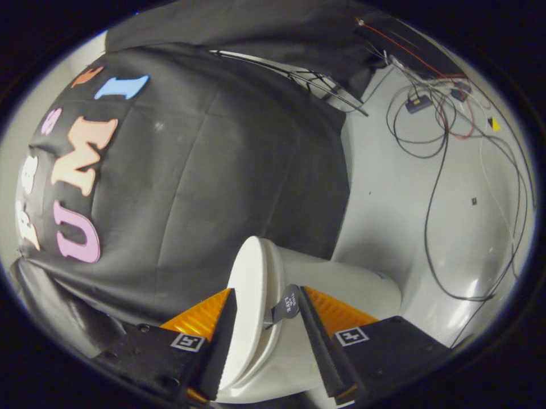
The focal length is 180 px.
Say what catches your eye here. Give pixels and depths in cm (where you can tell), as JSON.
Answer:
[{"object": "black cloth wall", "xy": [219, 170], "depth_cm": 55.6}, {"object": "bowl", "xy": [349, 284]}]

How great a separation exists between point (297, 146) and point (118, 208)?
0.71 m

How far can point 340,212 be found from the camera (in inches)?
24.76

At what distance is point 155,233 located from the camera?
517 mm

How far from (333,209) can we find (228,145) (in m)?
0.44

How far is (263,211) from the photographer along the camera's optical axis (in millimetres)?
603

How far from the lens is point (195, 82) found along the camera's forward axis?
0.50 metres

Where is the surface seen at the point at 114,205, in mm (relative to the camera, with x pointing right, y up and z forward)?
(-576, -2, 474)

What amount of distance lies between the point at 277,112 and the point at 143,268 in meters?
0.84

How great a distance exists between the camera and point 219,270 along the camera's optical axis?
23.01 inches

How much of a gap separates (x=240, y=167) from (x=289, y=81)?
544 mm

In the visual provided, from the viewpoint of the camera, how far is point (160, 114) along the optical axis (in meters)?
0.49

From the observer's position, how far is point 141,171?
0.49m

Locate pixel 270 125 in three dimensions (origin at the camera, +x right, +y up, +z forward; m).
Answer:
(-0.008, 0.323, 0.599)

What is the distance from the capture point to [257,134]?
581 mm
